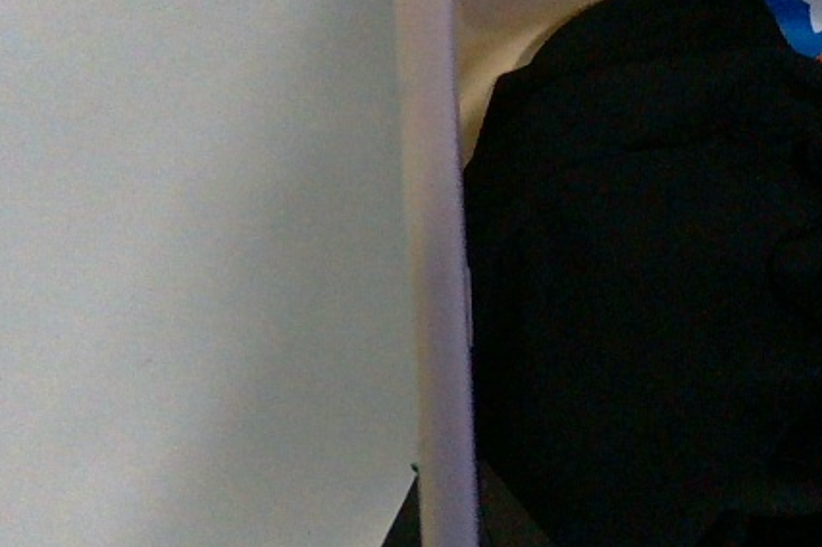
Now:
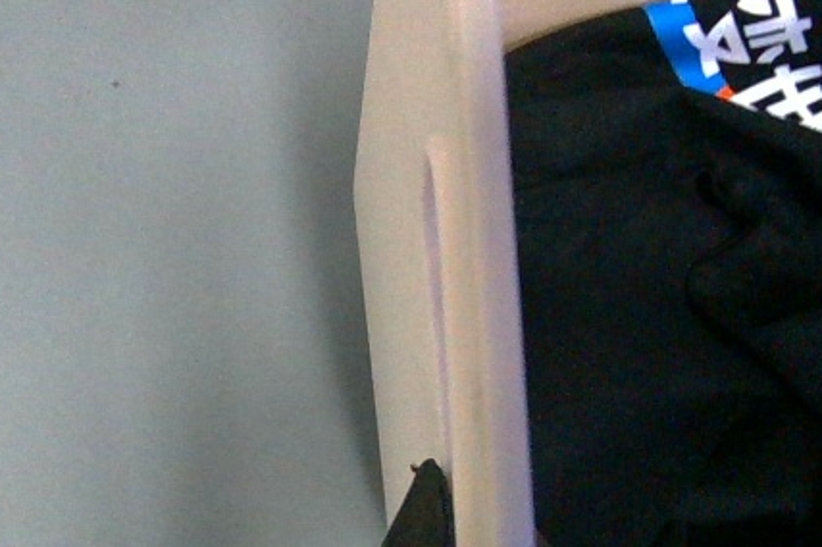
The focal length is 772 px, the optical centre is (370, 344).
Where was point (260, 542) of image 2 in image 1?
[348, 365]
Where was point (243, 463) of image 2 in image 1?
[337, 281]
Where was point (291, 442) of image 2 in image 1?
[391, 264]
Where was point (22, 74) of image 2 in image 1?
out of view
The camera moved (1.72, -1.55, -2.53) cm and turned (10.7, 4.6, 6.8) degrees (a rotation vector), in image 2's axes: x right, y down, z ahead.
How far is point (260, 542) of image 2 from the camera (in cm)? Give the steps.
Match in image 1: (348, 365)
Lens distortion: small
Without the rotation = (348, 365) rotated by (-10.7, -4.6, -6.8) degrees = (296, 518)
Parallax in x = 296 - 260 = 36 px
Pixels from centre = 296 - 370 = -74 px
Depth = (focal length * move right - pixels from centre * move ahead) / parallax = (772 * 1.72 - (-74) * (-2.53)) / 36 = (1327.84 - 187.22) / 36 = 1140.62 / 36 = 31.7 cm
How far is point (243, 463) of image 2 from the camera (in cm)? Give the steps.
Match in image 1: (337, 281)
Lens distortion: small
Without the rotation = (337, 281) rotated by (-10.7, -4.6, -6.8) degrees = (276, 434)
Parallax in x = 276 - 243 = 33 px
Pixels from centre = 276 - 370 = -94 px
Depth = (focal length * move right - pixels from centre * move ahead) / parallax = (772 * 1.72 - (-94) * (-2.53)) / 33 = (1327.84 - 237.82) / 33 = 1090.02 / 33 = 33.0 cm
